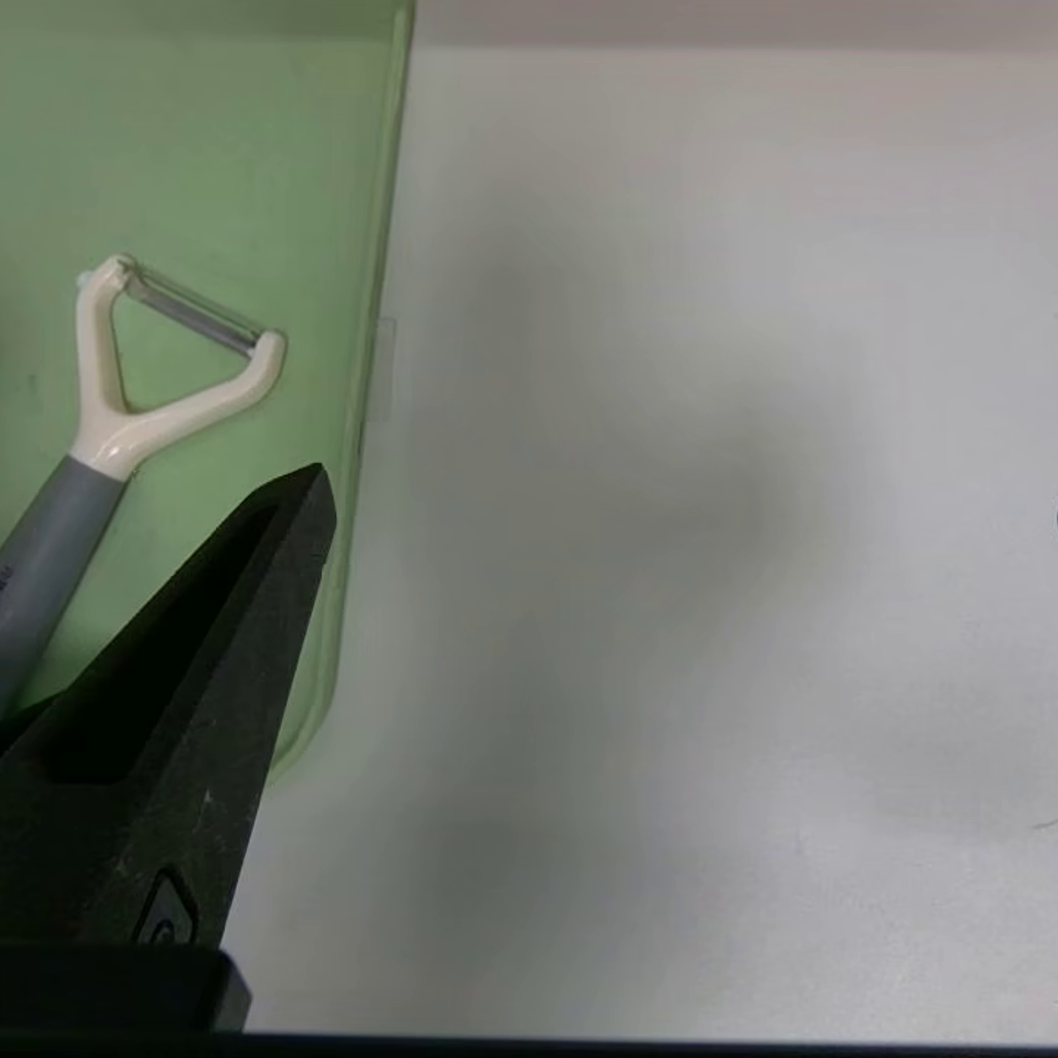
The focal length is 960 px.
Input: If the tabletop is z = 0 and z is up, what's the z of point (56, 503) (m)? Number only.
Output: 0.017
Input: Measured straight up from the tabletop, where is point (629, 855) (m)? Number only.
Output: 0.000
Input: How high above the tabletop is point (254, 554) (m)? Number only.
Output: 0.168
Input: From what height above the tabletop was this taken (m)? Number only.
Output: 0.260
